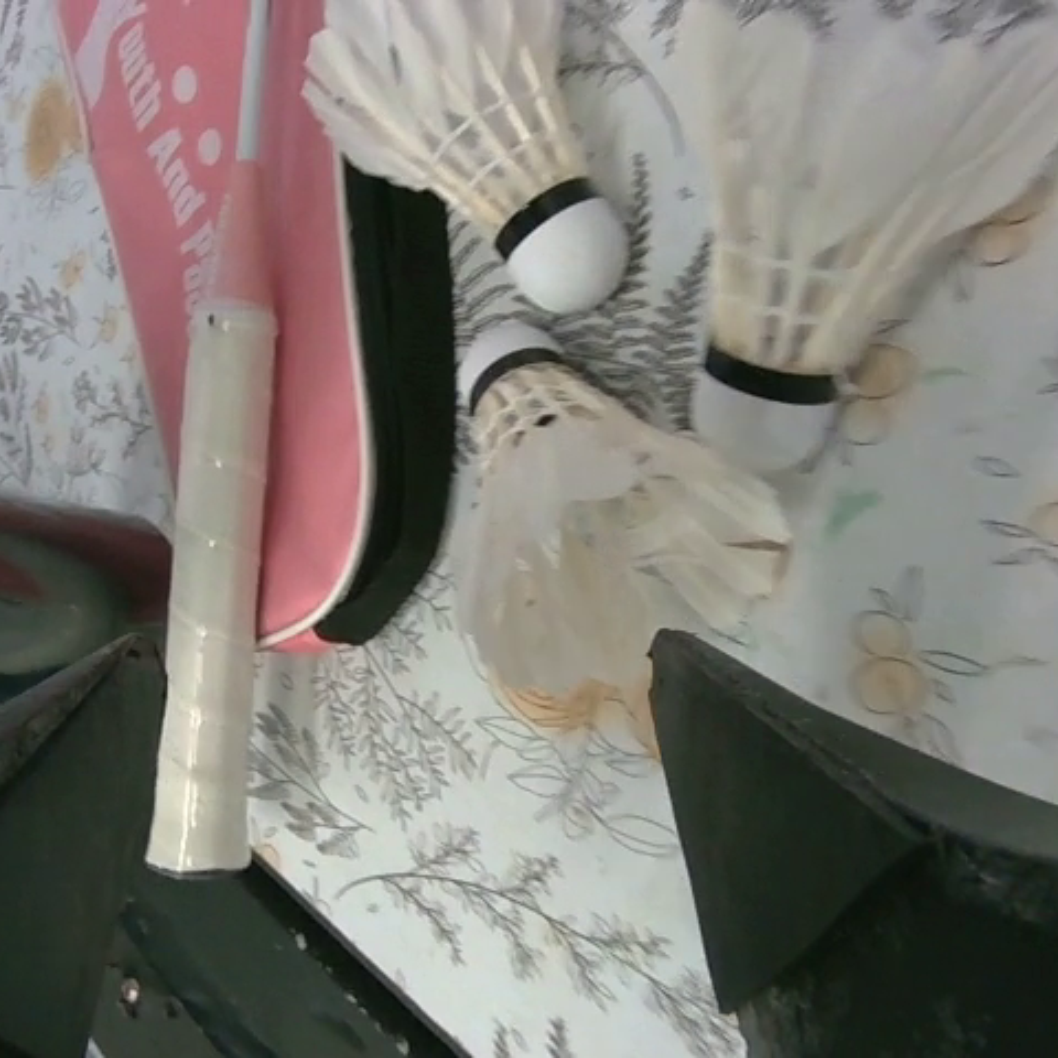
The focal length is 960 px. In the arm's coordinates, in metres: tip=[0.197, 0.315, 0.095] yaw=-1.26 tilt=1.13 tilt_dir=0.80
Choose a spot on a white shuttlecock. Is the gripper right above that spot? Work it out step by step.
White shuttlecock: at (430, 89)
Where the gripper would land: (692, 634)
Offset right in the picture ≈ -0.031 m
Offset up in the picture ≈ 0.118 m
Picture right, in the arm's axes = (cos(yaw), sin(yaw)) = (cos(-1.26), sin(-1.26)) = (0.306, -0.952)
Picture up, in the arm's axes = (-sin(yaw), cos(yaw)) = (0.952, 0.306)
Move = offset right * picture right + offset up * picture up = -0.031 * (0.306, -0.952) + 0.118 * (0.952, 0.306) = (0.103, 0.066) m
New position = tip + move = (0.197, 0.315) + (0.103, 0.066) = (0.300, 0.381) m
Distance to move = sqrt(0.103^2 + 0.066^2) = 0.122 m
Lined up (within 0.02 m)? 0.122 >= 0.02, so no
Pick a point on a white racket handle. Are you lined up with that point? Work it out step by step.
White racket handle: at (197, 838)
Where the gripper would land: (692, 634)
Offset right in the picture ≈ -0.129 m
Offset up in the picture ≈ -0.059 m
Picture right, in the arm's axes = (cos(yaw), sin(yaw)) = (cos(-1.26), sin(-1.26)) = (0.306, -0.952)
Picture up, in the arm's axes = (-sin(yaw), cos(yaw)) = (0.952, 0.306)
Move = offset right * picture right + offset up * picture up = -0.129 * (0.306, -0.952) + (-0.059) * (0.952, 0.306) = (-0.096, 0.105) m
New position = tip + move = (0.197, 0.315) + (-0.096, 0.105) = (0.101, 0.420) m
Distance to move = sqrt((-0.096)^2 + 0.105^2) = 0.142 m
Lined up (within 0.02 m)? 0.142 >= 0.02, so no
